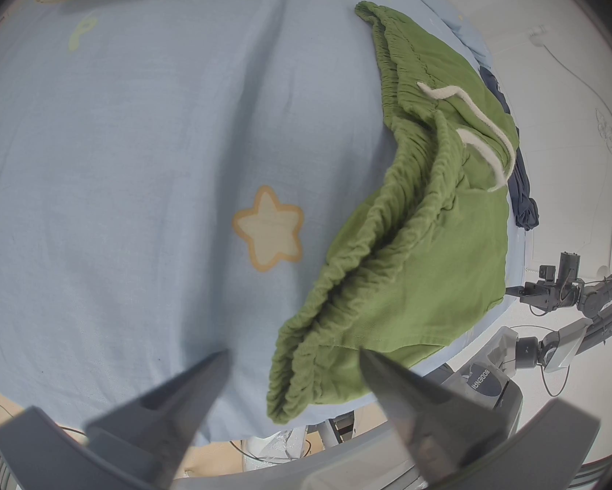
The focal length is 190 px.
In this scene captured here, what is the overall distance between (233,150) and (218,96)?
0.105 feet

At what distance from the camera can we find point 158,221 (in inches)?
2.63

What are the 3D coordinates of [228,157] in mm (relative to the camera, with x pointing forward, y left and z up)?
(79, 35, 41)

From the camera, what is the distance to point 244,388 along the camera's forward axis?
0.085 meters

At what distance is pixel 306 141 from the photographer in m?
0.097

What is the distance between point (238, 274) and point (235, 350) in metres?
0.039

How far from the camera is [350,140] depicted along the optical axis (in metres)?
0.111

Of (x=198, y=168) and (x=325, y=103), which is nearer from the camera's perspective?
(x=198, y=168)

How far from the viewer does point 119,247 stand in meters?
0.059

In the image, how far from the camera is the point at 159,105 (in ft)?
0.207

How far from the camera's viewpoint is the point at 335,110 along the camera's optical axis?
106 mm

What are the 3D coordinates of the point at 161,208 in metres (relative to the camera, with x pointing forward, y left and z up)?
(0.067, 0.061, 0.016)

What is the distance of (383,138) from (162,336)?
0.179 metres

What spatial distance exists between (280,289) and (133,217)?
7.5cm

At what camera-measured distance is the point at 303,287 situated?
0.319 ft

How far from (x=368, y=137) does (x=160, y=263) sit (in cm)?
14.2

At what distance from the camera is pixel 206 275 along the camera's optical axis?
0.075 metres

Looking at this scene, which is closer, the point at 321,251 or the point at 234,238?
the point at 234,238

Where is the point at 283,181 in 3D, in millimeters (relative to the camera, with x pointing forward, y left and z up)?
(92, 11, 32)

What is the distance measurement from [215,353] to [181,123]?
0.110 metres

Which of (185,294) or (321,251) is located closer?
(185,294)
